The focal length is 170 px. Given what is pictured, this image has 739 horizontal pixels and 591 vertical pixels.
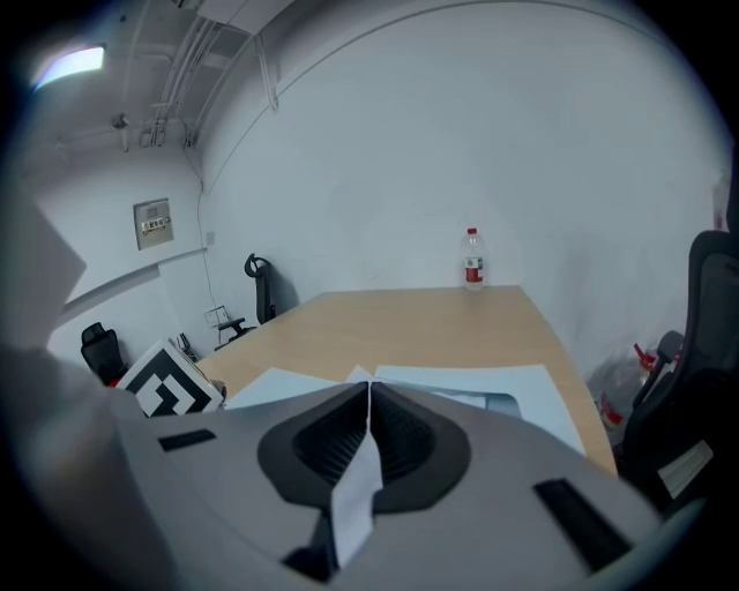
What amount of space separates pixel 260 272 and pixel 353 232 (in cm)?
74.4

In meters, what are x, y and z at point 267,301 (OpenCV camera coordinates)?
(-0.710, 0.043, 1.067)

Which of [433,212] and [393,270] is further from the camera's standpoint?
[393,270]

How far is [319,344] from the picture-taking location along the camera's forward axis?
47.5 cm

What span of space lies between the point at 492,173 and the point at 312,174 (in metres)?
0.831

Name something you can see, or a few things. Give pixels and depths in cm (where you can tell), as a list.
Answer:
- wall [154,223]
- red label [473,260]: 56.6 cm

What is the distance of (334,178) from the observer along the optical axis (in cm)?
74.3

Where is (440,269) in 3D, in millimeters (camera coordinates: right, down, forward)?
(279, -107, 689)

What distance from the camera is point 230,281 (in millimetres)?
1641

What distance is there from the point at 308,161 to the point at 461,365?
3.595 ft

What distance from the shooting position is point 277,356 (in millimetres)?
444

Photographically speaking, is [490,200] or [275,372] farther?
[490,200]

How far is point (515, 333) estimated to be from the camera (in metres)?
0.340

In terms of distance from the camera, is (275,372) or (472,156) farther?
(472,156)

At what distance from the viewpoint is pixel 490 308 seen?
0.465 metres

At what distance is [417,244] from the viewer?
27.35 inches

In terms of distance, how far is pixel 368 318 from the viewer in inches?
22.95

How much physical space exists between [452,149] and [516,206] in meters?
0.311
